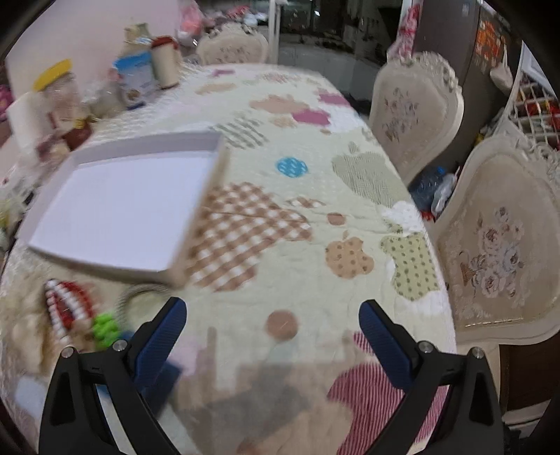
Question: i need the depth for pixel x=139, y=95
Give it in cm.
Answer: 40.2 centimeters

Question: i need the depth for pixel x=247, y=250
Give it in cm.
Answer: 19.8 centimeters

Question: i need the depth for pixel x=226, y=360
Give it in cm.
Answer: 14.4 centimeters

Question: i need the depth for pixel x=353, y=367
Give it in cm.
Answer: 14.1 centimeters

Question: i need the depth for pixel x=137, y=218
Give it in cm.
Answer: 21.2 centimeters

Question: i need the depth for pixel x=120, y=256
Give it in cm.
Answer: 18.6 centimeters

